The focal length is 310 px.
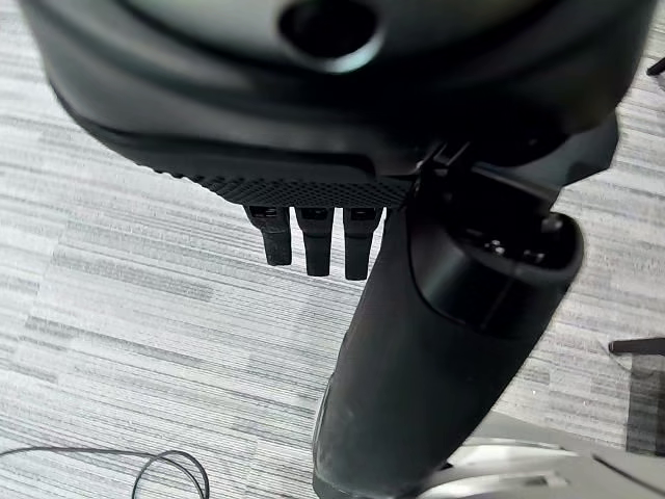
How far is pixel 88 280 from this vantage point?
49.3 centimetres

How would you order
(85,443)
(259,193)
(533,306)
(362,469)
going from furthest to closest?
(85,443) → (362,469) → (259,193) → (533,306)

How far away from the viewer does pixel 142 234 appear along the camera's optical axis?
50.8cm

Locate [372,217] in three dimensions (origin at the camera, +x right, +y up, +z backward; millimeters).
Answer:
(10, 18, -127)

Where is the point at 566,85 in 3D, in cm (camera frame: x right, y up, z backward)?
(3.3, 2.6, -4.7)

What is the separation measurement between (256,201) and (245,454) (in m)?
0.498

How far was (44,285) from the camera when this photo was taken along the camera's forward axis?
489mm

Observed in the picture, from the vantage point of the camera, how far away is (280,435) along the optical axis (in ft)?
1.532

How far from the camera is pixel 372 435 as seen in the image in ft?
0.282

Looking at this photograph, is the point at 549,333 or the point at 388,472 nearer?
the point at 388,472

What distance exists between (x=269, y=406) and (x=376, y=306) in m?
0.473

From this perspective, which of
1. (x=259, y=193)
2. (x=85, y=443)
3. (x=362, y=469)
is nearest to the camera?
(x=259, y=193)

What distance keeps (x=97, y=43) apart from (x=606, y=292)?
65.8 centimetres

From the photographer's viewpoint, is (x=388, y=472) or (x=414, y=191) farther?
(x=388, y=472)

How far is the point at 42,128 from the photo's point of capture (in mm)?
526

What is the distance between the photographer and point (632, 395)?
0.488 meters

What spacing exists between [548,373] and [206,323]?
1.762ft

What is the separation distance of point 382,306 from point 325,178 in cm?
2.9

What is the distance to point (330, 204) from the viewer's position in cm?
8.0

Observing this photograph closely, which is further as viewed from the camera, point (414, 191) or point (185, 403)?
point (185, 403)

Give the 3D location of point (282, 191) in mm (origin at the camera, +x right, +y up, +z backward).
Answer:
(-16, 17, -76)

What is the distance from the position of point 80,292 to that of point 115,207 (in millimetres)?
144

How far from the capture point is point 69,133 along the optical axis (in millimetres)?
527
